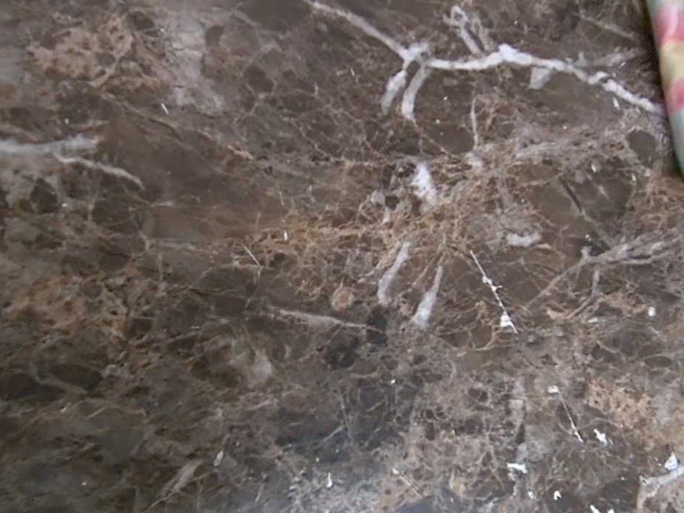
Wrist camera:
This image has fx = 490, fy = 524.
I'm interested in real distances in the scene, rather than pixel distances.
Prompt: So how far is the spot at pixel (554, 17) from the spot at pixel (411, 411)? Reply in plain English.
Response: Around 0.173 metres, point to point.

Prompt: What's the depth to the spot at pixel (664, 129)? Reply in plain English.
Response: 0.232 metres or so.

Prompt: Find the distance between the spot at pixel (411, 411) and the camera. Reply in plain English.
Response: Roughly 0.171 metres from the viewpoint.

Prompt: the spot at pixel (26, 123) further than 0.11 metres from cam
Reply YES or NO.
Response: YES.

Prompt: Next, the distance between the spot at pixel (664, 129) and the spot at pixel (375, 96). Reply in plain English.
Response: I get 0.144 metres.

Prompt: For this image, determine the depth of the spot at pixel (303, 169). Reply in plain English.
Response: Looks like 0.174 metres.

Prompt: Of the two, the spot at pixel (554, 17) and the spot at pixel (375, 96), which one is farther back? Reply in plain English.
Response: Probably the spot at pixel (554, 17).

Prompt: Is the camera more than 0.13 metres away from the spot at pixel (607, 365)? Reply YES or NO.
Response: YES.

